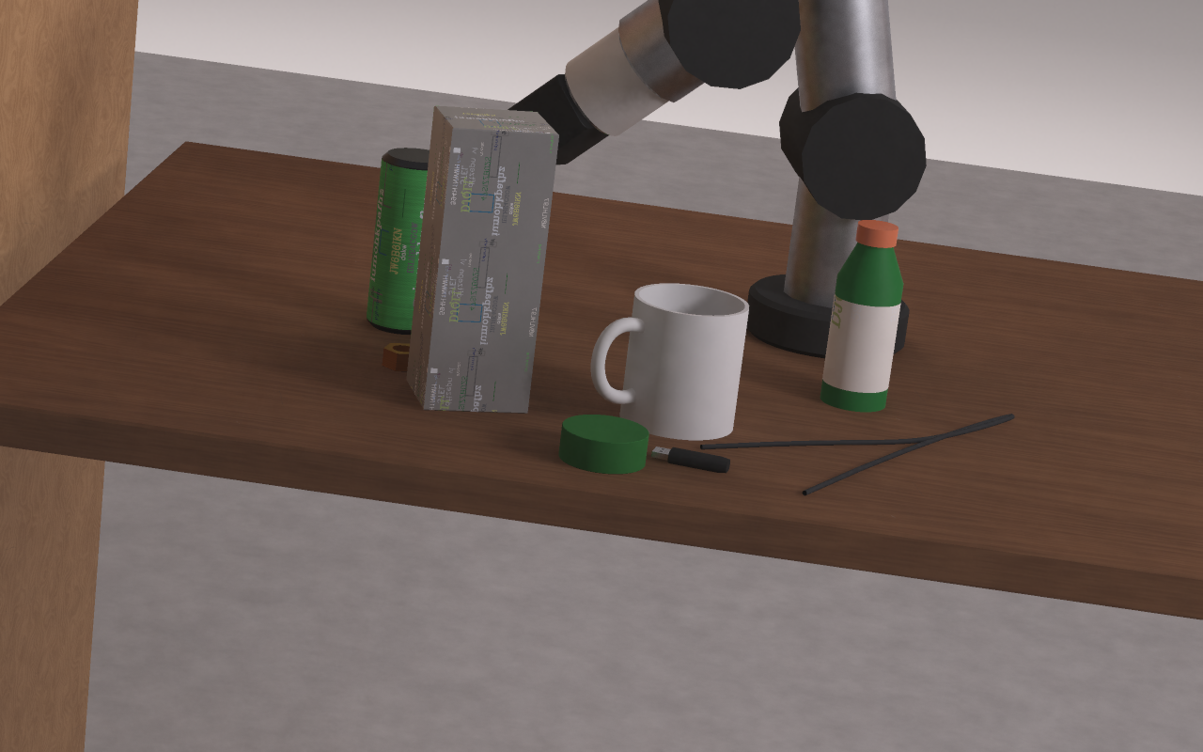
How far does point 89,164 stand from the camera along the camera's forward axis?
2.747m

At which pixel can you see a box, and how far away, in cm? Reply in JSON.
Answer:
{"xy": [481, 259], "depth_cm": 215.4}

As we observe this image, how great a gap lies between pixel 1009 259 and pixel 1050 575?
31.13 inches

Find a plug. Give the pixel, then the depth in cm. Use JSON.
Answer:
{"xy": [693, 459], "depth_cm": 212.1}

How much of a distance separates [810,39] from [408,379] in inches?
16.58

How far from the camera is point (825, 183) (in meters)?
2.384

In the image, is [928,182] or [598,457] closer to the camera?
[598,457]

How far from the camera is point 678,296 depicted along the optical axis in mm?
2233

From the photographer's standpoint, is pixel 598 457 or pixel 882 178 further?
pixel 882 178

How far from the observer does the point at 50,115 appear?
2588mm

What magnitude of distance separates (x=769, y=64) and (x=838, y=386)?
0.243 m

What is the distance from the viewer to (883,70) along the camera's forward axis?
2.388 meters

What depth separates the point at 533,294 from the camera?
2.171m

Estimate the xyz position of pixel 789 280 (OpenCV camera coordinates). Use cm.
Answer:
(14.8, -7.5, 245.0)

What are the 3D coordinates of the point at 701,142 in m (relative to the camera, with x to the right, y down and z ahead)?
(0.216, -0.504, 6.717)

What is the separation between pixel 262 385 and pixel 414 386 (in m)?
0.108

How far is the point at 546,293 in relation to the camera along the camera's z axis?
2.506 meters

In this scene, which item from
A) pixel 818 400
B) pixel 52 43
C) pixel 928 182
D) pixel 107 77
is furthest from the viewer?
pixel 928 182

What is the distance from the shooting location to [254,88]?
6714mm
